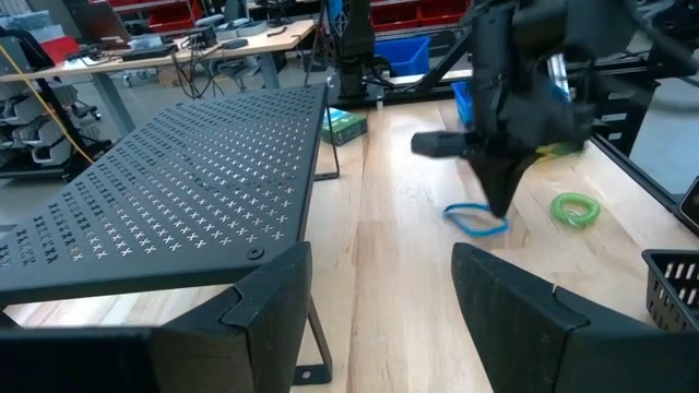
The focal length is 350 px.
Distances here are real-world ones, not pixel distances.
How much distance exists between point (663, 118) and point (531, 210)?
8.414ft

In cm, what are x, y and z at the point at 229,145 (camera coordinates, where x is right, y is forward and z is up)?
(-11.3, 32.4, 5.0)

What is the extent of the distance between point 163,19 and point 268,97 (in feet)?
14.71

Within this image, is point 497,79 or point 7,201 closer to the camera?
point 497,79

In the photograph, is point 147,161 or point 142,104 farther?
point 142,104

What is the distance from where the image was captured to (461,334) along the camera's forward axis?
0.29 metres

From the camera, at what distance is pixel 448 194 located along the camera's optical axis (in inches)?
17.61

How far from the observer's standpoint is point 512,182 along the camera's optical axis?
36.1cm

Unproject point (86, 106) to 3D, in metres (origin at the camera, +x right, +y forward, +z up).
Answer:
(-2.508, 3.301, 0.882)

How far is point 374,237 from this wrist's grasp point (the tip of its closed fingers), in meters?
0.29

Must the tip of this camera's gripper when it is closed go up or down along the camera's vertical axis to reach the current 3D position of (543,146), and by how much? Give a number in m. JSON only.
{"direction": "up", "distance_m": 0.064}

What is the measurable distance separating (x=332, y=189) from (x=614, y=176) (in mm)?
358

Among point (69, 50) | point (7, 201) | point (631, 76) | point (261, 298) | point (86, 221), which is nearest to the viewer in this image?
point (261, 298)

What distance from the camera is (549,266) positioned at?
1.092 feet

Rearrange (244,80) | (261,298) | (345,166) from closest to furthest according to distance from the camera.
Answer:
(261,298) → (345,166) → (244,80)

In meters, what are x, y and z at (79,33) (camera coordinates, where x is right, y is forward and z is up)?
(-1.765, 2.258, 1.076)

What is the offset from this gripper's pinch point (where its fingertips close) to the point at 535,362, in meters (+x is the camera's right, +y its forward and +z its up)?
(0.025, -0.043, -0.012)

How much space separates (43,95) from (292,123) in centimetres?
280.4

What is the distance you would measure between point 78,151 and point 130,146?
9.383ft

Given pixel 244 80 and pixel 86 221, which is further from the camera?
pixel 244 80

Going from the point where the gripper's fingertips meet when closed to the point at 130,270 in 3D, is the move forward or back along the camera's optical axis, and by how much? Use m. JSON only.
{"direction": "forward", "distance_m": 0.092}

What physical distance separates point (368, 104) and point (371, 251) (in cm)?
42.2

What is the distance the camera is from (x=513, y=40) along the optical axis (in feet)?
0.99

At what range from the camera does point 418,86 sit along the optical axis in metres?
0.70

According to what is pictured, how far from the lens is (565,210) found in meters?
0.39

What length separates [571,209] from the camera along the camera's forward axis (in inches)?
15.57

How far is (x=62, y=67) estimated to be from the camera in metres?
1.99
